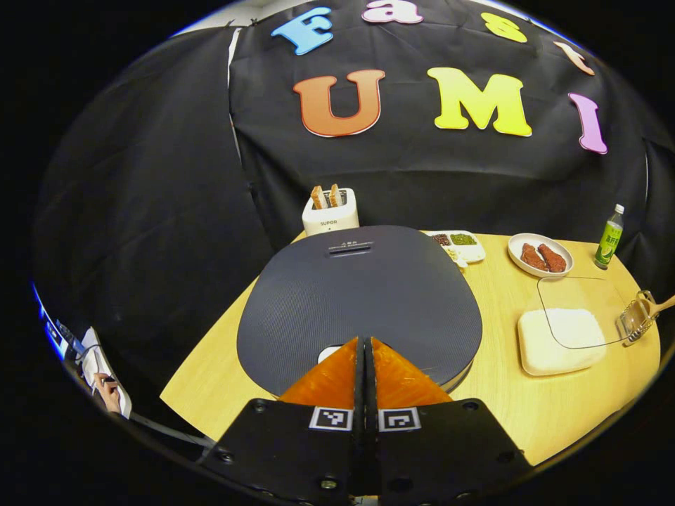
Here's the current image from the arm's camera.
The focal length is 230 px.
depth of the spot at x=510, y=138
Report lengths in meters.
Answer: 0.485
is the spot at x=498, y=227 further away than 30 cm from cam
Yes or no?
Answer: Yes.
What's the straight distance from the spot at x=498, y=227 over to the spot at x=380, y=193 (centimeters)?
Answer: 47.0
